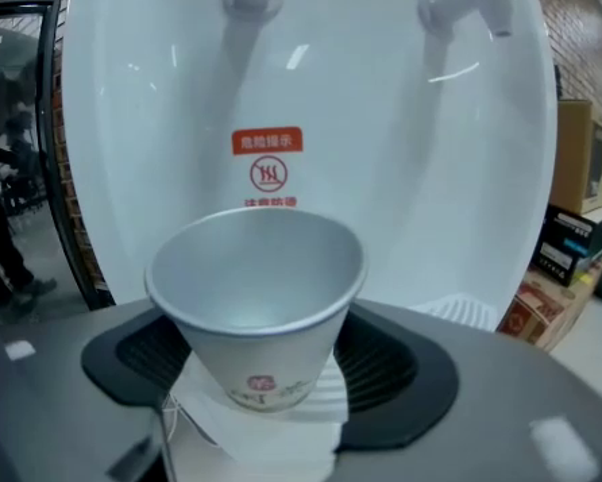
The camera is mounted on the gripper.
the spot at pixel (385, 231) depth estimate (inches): 12
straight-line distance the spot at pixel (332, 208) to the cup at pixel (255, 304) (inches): 8
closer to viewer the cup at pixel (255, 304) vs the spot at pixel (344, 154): cup at pixel (255, 304)
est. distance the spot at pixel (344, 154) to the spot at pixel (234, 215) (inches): 8
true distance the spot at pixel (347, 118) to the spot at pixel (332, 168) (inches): 3
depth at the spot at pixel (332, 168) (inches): 10
